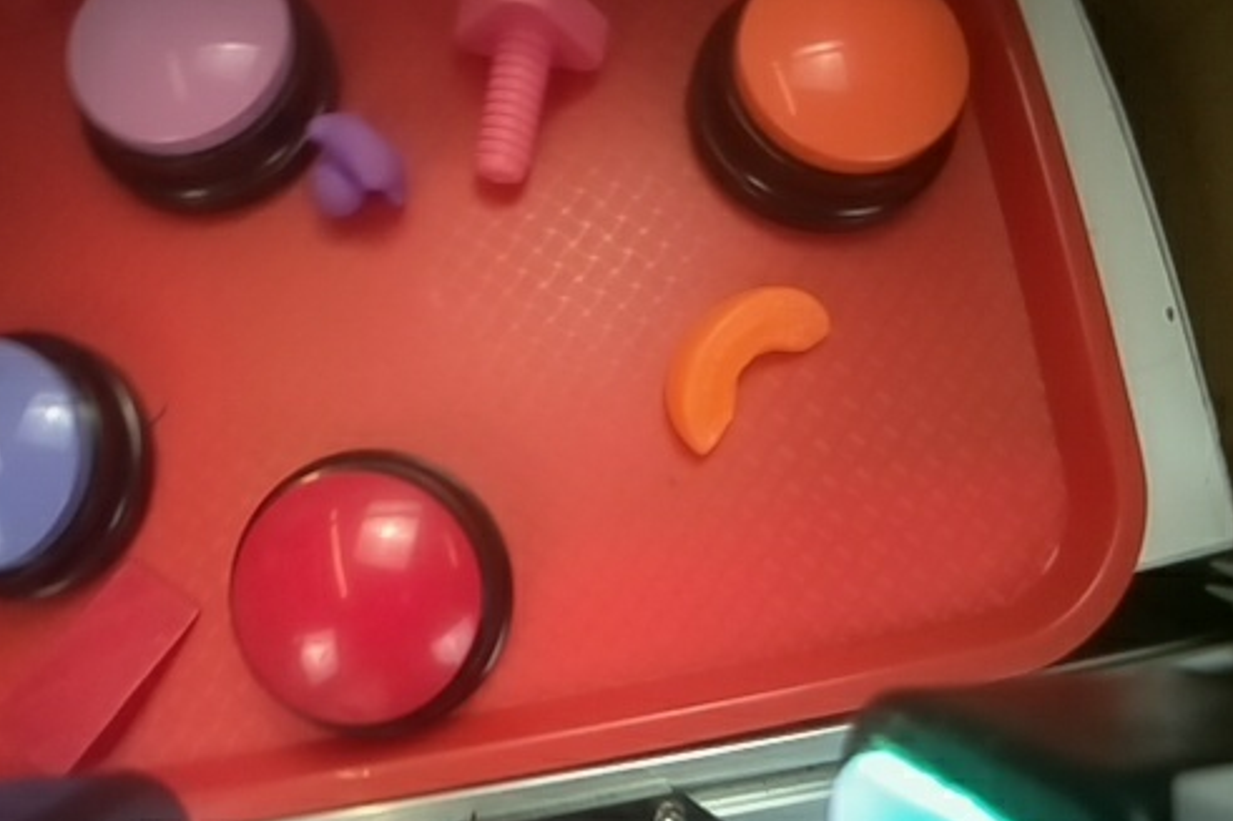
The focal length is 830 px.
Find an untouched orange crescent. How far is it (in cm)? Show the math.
Location: (742, 362)
Endpoints: (669, 423), (804, 288)
Size in the image = √((804 − 669)² + (423 − 288)²) = 191 px
True size ≈ 6.0 cm
Distance from the camera = focal length × true size ÷ size in the image = 830 × 6.0 ÷ 191 = 26.1 cm
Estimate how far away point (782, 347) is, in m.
0.26
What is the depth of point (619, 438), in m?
0.27
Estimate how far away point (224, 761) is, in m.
0.26
